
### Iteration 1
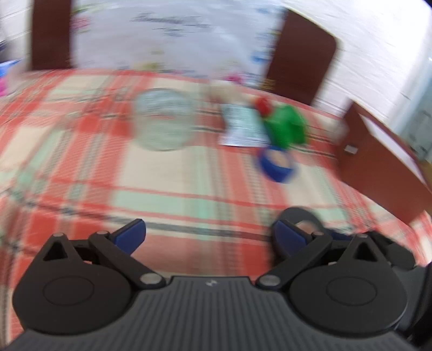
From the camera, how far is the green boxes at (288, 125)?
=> 30.8 centimetres.
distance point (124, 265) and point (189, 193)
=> 14.3 centimetres.
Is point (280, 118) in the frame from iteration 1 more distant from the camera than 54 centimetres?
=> No.

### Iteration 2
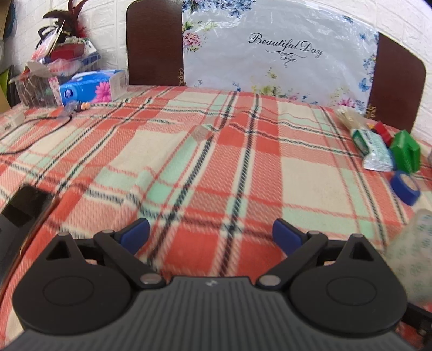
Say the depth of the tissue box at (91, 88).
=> 32.7 centimetres.

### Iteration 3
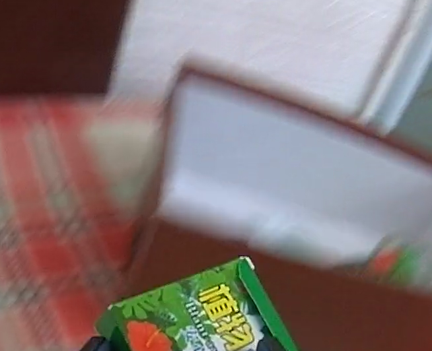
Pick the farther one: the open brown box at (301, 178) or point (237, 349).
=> The open brown box at (301, 178).
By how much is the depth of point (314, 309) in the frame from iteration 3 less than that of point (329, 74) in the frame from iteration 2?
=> 11.3 centimetres.

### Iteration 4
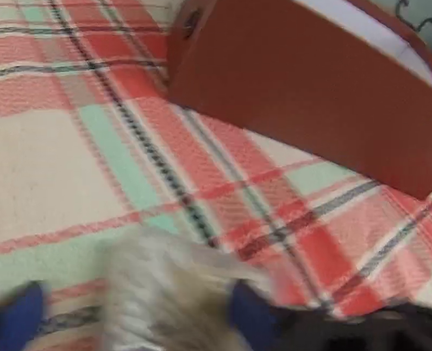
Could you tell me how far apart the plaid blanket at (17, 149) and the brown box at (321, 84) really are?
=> 19.4 centimetres.
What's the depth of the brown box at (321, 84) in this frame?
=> 26.2 centimetres.
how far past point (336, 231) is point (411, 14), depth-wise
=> 79.5 centimetres.
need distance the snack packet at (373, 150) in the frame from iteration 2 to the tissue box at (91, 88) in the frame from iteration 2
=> 50.0 centimetres.
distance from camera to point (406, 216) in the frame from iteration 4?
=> 31.5 centimetres.
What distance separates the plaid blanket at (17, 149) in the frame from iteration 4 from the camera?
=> 18.5 centimetres.
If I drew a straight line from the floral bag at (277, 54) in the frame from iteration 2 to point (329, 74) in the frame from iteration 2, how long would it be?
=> 13.2 centimetres.
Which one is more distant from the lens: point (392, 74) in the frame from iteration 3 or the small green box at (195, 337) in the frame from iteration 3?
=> Point (392, 74) in the frame from iteration 3.
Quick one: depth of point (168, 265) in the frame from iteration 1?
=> 14.9 centimetres.
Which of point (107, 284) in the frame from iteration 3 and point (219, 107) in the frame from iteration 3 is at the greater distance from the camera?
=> Point (219, 107) in the frame from iteration 3.
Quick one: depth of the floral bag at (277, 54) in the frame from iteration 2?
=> 36.7 centimetres.
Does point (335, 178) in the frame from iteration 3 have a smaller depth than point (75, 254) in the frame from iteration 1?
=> No.
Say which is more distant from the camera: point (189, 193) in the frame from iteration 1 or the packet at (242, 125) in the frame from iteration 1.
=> The packet at (242, 125) in the frame from iteration 1.
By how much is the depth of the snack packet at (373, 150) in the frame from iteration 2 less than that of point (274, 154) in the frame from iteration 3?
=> 18.6 centimetres.
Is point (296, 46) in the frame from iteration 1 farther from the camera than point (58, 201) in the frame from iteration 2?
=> Yes.
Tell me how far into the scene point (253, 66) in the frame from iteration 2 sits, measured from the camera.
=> 39.9 centimetres.
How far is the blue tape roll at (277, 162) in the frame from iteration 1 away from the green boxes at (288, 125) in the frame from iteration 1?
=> 9.0 centimetres.
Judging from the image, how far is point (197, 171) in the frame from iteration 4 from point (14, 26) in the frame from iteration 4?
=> 17.2 centimetres.
